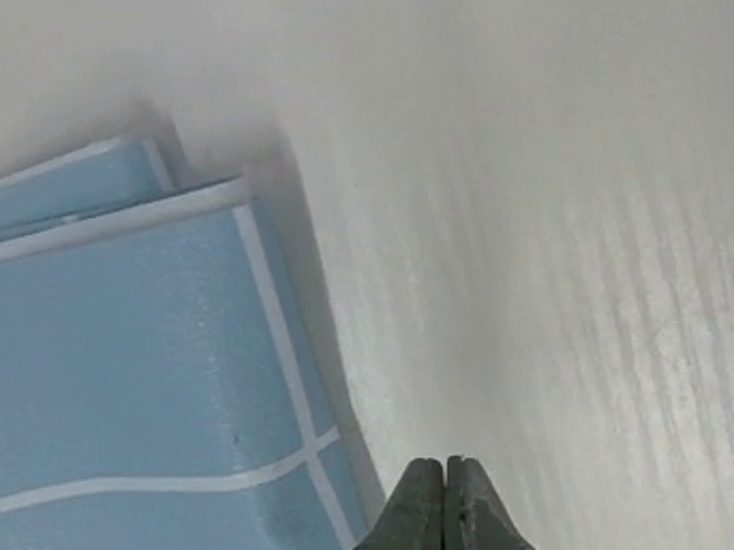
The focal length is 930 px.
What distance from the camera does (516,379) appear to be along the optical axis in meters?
0.170

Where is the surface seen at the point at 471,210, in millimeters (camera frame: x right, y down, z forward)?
(19, -11, 165)

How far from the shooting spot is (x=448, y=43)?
6.31 inches

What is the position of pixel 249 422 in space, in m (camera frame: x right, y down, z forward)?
(-0.022, 0.028, 0.176)

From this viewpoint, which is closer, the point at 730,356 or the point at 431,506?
the point at 431,506

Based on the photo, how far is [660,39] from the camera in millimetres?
156

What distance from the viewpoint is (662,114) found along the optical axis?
0.159m

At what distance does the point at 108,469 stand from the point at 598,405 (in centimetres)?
9.5

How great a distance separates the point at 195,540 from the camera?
18.3cm

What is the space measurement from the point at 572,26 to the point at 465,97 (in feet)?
0.070

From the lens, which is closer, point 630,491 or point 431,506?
point 431,506

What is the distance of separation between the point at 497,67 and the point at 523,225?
2.7 cm

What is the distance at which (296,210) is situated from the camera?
16.8 cm

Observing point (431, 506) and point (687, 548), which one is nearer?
point (431, 506)

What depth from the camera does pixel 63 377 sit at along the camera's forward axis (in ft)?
0.586

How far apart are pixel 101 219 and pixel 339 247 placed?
4.3cm

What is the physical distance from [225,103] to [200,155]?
10 mm

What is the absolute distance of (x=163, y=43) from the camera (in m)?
0.165

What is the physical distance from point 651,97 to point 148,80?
0.086 m

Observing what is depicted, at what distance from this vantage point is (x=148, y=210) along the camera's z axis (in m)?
0.170

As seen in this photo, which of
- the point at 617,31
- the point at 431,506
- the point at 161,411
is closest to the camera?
the point at 431,506

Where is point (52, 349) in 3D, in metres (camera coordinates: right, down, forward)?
(-0.058, 0.014, 0.178)

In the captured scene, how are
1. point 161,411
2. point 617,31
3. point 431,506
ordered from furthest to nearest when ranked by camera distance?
point 161,411
point 617,31
point 431,506
